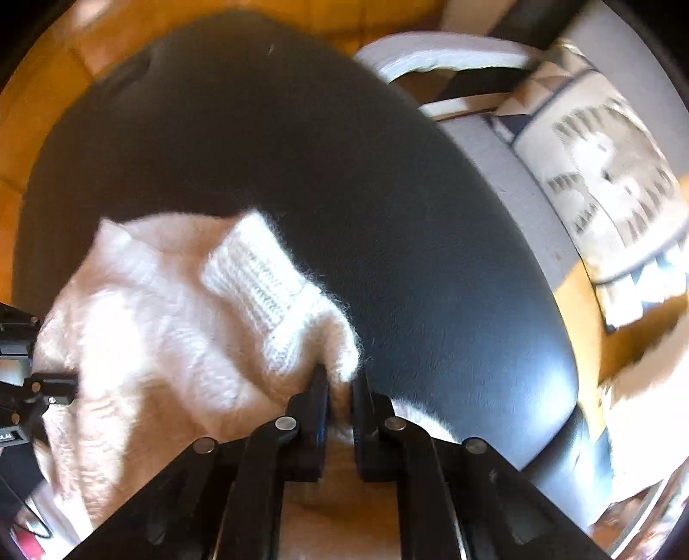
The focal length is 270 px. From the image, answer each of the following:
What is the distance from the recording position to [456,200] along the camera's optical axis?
0.552 feet

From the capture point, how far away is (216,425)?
110 mm

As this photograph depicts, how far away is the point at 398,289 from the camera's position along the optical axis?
0.514 ft

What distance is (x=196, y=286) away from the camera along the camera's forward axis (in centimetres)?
13.4

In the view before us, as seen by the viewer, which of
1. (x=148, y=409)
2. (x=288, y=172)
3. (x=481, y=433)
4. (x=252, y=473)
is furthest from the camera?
(x=288, y=172)

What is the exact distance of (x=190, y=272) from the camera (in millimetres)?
137

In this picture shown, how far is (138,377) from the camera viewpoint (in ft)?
0.370

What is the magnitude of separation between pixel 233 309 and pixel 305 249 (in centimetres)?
5.8

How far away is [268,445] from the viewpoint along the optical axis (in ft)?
0.228

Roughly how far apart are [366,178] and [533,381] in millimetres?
191

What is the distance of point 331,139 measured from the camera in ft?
0.569

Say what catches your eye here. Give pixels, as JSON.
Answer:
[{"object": "grey seat", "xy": [517, 172]}, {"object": "orange-yellow floor", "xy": [43, 129]}, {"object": "patterned cushion", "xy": [603, 172]}]

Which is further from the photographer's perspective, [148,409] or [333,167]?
[333,167]

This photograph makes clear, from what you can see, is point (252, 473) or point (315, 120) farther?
point (315, 120)

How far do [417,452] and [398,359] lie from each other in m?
0.085

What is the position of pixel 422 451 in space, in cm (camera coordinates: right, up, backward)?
(2.4, -4.4, -6.6)

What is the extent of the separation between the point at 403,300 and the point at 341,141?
0.126 meters

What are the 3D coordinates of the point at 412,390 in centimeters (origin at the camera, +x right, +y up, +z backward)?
(4.3, -5.3, -14.7)
